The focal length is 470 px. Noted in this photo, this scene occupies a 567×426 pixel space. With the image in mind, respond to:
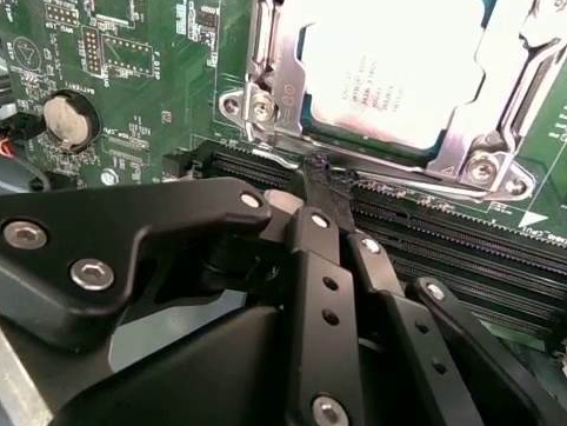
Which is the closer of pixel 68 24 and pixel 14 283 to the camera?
pixel 14 283

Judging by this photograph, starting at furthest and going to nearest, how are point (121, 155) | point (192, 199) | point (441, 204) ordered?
point (121, 155) > point (441, 204) > point (192, 199)

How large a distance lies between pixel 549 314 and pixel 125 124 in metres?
0.167

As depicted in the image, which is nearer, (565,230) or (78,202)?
(78,202)

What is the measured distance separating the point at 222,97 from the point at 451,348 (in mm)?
104

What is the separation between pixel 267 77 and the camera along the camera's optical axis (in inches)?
5.62

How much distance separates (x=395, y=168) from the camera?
0.485 feet

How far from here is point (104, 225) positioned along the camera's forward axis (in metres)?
0.081

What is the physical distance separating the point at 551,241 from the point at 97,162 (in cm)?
17.2

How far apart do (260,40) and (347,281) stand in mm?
79

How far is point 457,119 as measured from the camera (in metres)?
0.130

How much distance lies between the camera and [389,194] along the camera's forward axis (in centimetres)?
15.8

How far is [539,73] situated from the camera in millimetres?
119

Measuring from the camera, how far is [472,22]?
11.6 centimetres

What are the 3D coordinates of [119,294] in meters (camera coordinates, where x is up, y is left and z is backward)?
(-0.012, 0.025, -0.070)

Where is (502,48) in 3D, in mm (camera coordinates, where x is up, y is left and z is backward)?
(41, -55, -117)

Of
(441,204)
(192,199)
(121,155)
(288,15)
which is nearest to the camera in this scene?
(192,199)

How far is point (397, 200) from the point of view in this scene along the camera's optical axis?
0.155 meters

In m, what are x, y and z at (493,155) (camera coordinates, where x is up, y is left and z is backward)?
(0.016, -0.060, -0.133)

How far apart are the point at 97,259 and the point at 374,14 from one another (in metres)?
0.092

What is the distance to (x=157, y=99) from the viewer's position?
0.547ft

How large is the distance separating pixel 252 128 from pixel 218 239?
62 millimetres

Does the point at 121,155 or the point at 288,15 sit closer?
the point at 288,15
